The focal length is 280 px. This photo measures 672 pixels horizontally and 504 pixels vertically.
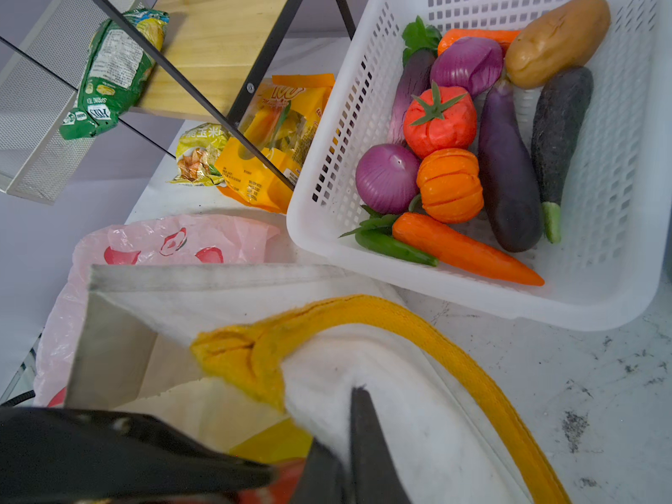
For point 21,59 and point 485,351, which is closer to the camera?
point 485,351

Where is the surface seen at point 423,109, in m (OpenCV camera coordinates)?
(0.093, -0.142, 0.293)

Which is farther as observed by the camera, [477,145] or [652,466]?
[477,145]

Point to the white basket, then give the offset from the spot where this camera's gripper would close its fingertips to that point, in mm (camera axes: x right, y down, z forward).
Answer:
(485,293), offset (98, -22, 91)

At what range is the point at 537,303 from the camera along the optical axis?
0.17 m

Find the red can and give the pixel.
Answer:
(274, 488)

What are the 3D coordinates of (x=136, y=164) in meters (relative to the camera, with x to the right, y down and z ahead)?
(-0.422, -0.176, 0.609)

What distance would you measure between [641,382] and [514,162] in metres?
0.19

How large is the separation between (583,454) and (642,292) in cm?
14.4

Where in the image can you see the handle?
[427,332]

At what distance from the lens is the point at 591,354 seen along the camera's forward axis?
0.23 meters

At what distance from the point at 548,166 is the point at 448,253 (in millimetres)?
115

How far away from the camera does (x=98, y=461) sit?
3.46 inches

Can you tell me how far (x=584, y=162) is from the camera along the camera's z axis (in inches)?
9.47

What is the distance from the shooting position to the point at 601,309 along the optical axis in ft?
0.51

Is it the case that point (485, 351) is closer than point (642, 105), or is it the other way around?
point (642, 105)

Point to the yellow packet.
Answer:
(269, 445)

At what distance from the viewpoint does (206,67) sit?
11.16 inches

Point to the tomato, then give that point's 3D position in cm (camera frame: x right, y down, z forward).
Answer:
(439, 117), at (10.4, -12.6, 27.5)

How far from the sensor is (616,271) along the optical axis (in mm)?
162

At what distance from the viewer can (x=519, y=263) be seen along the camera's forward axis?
0.25 m

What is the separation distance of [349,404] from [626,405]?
26.6 centimetres
